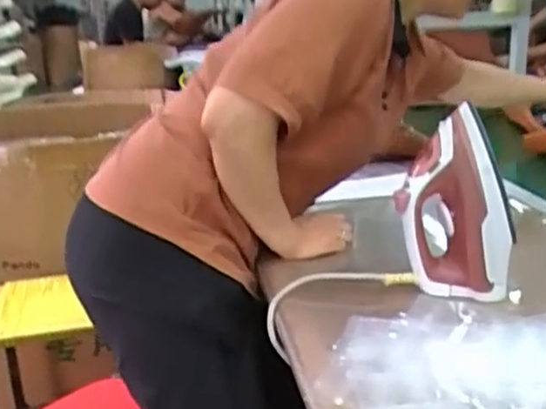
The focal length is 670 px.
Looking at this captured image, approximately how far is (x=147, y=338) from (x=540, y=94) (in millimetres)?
1033

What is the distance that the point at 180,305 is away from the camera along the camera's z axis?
801 mm

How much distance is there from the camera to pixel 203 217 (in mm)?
877

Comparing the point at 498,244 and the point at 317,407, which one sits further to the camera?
the point at 498,244

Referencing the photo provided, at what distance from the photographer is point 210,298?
0.81 m

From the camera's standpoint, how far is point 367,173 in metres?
1.39

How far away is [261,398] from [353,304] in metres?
0.17

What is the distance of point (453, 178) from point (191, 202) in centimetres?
32.9

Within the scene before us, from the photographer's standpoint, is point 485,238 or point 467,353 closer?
point 467,353

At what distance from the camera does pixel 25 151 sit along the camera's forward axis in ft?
4.67

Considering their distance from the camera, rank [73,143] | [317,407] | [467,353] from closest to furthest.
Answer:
1. [317,407]
2. [467,353]
3. [73,143]

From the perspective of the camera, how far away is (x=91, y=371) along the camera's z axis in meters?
1.72

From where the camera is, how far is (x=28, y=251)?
1.50 metres

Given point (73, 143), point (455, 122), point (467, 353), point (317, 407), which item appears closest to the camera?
point (317, 407)

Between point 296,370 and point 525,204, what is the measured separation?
0.84m

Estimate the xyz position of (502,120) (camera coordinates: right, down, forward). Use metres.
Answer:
(0.605, -0.221, 1.753)

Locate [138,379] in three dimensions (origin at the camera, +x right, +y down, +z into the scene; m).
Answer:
(-0.169, 0.220, 0.849)

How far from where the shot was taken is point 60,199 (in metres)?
1.46

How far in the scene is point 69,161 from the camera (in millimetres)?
1429

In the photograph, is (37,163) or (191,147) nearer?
(191,147)

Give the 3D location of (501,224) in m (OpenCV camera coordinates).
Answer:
(0.272, 0.024, 0.792)

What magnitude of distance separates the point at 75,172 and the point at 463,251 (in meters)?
0.89

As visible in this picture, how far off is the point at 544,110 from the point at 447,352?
56.81 inches
